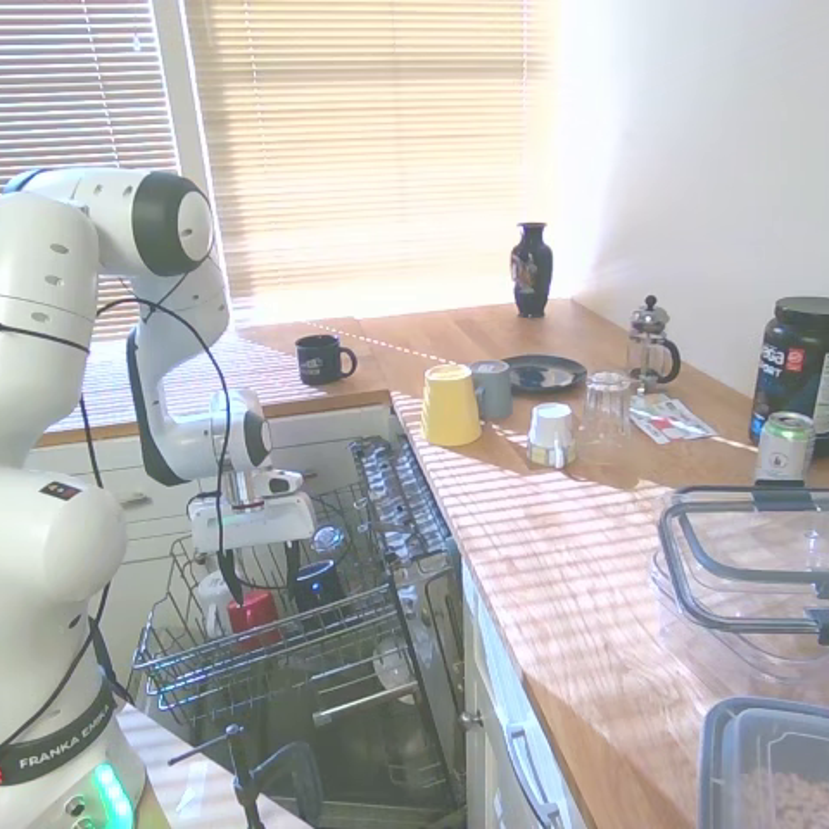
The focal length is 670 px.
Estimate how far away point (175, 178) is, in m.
0.658
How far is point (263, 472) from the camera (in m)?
1.078
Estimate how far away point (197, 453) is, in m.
0.962
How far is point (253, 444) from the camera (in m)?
0.977
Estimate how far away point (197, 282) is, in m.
0.801
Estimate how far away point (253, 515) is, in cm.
109.2
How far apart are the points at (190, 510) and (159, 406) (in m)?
0.247
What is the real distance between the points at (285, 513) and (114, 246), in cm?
54.7
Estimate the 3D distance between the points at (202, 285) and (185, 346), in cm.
8.4
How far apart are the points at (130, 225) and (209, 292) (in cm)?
18.0
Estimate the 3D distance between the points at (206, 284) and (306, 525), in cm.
44.2
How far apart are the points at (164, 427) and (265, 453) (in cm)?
14.5
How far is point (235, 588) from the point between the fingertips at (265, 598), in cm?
5.1
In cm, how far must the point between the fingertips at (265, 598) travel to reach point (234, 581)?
5.9
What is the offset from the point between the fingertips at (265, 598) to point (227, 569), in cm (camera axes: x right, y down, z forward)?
-5.9, -5.2, -1.3
